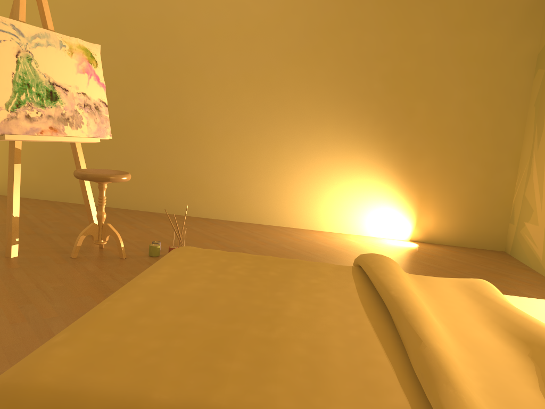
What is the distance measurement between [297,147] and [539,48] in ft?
7.56

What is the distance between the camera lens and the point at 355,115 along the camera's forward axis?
14.6 ft

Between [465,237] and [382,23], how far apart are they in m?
2.14

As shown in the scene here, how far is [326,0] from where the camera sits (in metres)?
4.33

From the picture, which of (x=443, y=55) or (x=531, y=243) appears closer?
(x=531, y=243)

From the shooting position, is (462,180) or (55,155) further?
(55,155)

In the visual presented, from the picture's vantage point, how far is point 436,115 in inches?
172

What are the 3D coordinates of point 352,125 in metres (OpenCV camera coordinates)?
(0.76, -0.74, 4.46)

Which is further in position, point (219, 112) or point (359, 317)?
point (219, 112)

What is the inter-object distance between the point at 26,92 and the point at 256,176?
2201 millimetres

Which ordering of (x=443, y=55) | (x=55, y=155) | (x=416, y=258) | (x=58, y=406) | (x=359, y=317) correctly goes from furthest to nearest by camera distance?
(x=55, y=155) → (x=443, y=55) → (x=416, y=258) → (x=359, y=317) → (x=58, y=406)

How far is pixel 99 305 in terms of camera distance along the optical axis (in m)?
1.19

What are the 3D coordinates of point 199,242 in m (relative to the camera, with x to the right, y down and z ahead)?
(-0.57, 0.30, 3.70)

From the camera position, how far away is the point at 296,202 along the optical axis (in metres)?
4.61

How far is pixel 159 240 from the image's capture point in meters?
3.63

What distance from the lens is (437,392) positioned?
83 centimetres

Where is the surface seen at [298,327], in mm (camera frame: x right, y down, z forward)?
(65, 301, 1159)

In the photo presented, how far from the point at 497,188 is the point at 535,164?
0.45 m

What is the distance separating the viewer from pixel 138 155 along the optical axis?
15.5 ft

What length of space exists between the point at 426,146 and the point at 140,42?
291 cm

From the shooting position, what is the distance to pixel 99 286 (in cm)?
253

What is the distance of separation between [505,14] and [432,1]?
0.64 meters

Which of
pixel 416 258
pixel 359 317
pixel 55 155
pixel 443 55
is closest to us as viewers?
pixel 359 317
